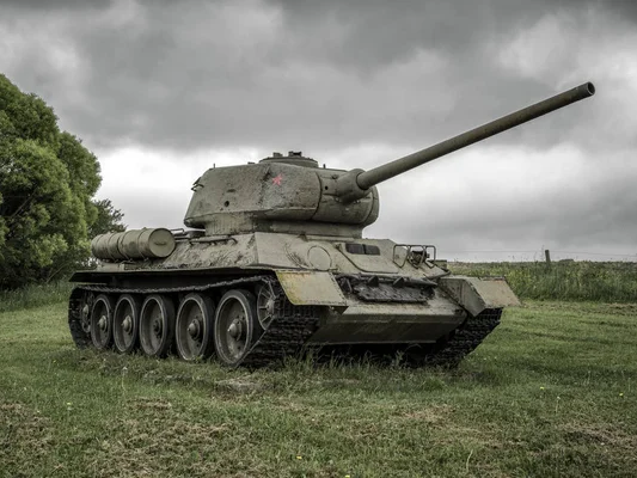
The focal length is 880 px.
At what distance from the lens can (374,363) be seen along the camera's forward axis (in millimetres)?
12708

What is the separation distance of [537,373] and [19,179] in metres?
19.8

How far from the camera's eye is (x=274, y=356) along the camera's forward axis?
11376 millimetres

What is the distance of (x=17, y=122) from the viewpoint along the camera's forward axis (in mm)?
28782

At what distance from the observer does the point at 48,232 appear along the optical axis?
2956cm

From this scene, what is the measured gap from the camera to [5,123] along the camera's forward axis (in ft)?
91.0

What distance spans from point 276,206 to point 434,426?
5.55 metres

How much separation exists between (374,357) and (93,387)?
4.81 metres

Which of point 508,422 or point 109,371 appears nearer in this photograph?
point 508,422

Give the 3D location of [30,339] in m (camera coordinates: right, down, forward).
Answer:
(-5.96, 2.09, 18.06)

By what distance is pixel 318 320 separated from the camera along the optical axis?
11.1m

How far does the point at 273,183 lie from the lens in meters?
13.0

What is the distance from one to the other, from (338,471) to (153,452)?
1532 millimetres

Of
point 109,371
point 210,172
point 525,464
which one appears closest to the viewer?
point 525,464

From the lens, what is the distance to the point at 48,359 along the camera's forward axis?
1364cm

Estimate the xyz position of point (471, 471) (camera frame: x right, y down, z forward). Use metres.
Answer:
(1.16, 1.77, 6.67)

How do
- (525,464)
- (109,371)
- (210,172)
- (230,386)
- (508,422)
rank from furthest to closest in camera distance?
(210,172) > (109,371) > (230,386) > (508,422) > (525,464)

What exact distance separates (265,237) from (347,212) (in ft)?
5.36

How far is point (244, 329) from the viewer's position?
11.9 metres

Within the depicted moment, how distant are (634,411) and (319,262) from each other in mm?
4812

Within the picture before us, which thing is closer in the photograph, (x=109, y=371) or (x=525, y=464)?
(x=525, y=464)

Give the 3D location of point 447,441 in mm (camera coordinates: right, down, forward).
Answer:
(1088, 1708, 7407)

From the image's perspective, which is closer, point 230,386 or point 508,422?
point 508,422
